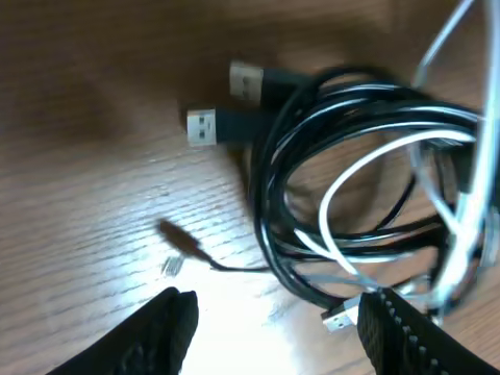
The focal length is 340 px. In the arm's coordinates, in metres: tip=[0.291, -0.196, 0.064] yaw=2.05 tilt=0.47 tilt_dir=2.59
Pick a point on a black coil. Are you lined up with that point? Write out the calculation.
Black coil: at (288, 156)
Going straight down, the gripper lands at: (215, 226)
Offset right in the image ≈ 0.022 m
Offset up in the image ≈ 0.037 m
Image right, in the arm's axes = (cos(yaw), sin(yaw)) = (cos(2.05), sin(2.05)) = (-0.461, 0.887)
Image up, in the arm's axes = (-sin(yaw), cos(yaw)) = (-0.887, -0.461)
Move = offset right · image right + offset up · image up = 0.022 · (-0.461, 0.887) + 0.037 · (-0.887, -0.461) = (-0.043, 0.002) m
Goal = tip + move = (0.291, -0.196) + (-0.043, 0.002) = (0.248, -0.194) m
Length of the move = √((-0.043)² + 0.002²) = 0.043 m
Lined up (within 0.02 m)? 0.043 ≥ 0.02, so no
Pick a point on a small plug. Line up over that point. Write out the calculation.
Small plug: at (340, 315)
Going straight down, the gripper lands at: (215, 226)
Offset right in the image ≈ 0.050 m
Offset up in the image ≈ -0.040 m
Image right, in the arm's axes = (cos(yaw), sin(yaw)) = (cos(2.05), sin(2.05)) = (-0.461, 0.887)
Image up, in the arm's axes = (-sin(yaw), cos(yaw)) = (-0.887, -0.461)
Move = offset right · image right + offset up · image up = 0.050 · (-0.461, 0.887) + (-0.040) · (-0.887, -0.461) = (0.012, 0.063) m
Goal = tip + move = (0.291, -0.196) + (0.012, 0.063) = (0.303, -0.133) m
Length of the move = √(0.012² + 0.063²) = 0.064 m
Lined up already (within 0.02 m)? 0.064 ≥ 0.02, so no
